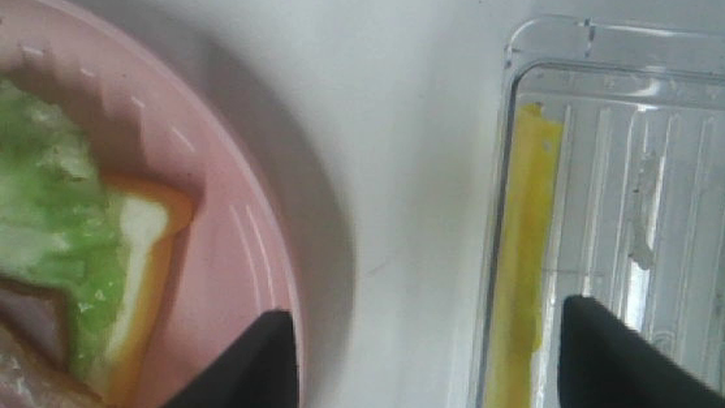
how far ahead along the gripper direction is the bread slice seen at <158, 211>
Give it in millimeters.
77 mm
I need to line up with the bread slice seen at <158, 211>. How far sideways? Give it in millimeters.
Left: 74 mm
